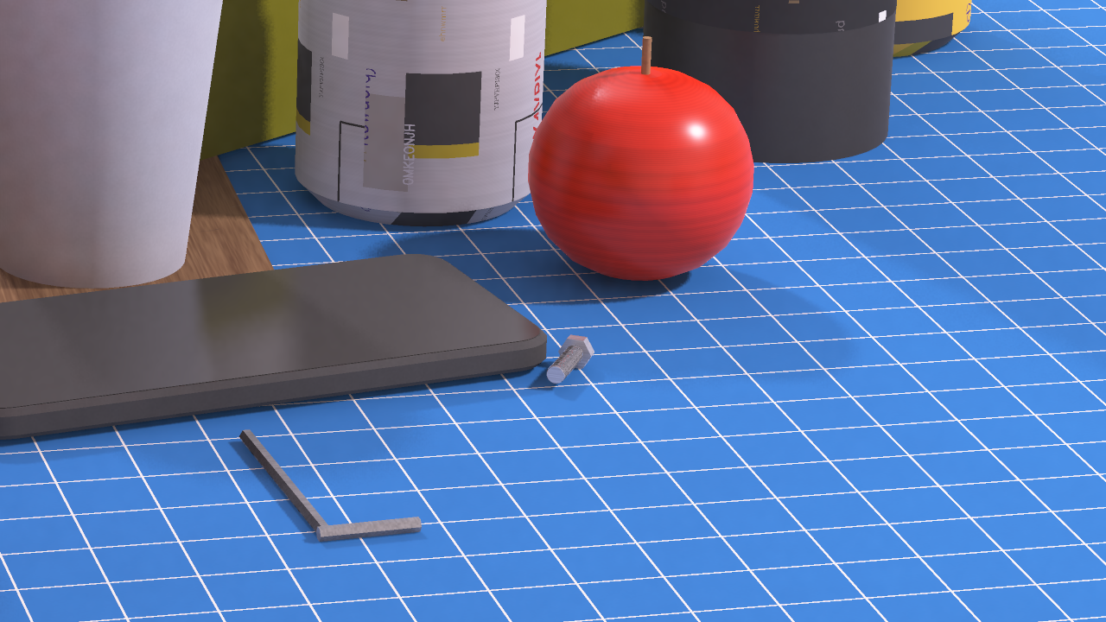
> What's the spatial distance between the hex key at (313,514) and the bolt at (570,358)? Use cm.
The vector from the hex key at (313,514) to the bolt at (570,358) has a length of 12 centimetres.
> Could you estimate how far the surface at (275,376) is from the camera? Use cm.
The distance from the camera to the surface at (275,376) is 119 centimetres.
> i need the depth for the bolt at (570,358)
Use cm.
Relative to the camera, the bolt at (570,358) sits at a depth of 122 centimetres.
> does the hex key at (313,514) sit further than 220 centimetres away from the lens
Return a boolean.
false
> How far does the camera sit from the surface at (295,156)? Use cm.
From the look of it, the surface at (295,156) is 139 centimetres from the camera.
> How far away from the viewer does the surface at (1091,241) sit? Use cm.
The camera sees the surface at (1091,241) at a depth of 135 centimetres.
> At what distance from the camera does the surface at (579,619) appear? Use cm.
The distance between the lens and the surface at (579,619) is 108 centimetres.
